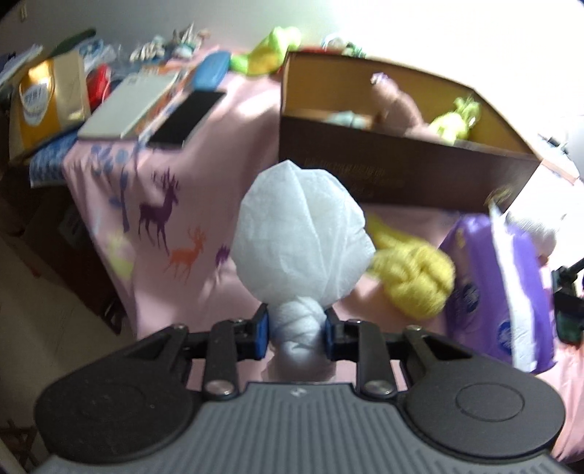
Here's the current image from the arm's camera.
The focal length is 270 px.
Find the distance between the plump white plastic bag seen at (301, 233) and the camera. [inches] 5.1 inches
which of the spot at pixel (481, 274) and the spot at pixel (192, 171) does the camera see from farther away The spot at pixel (192, 171)
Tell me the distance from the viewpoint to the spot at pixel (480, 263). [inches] 7.7 inches
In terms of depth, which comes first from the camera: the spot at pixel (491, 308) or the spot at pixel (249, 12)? The spot at pixel (491, 308)
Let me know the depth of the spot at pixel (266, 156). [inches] 13.8 inches
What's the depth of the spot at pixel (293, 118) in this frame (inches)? 8.1 inches
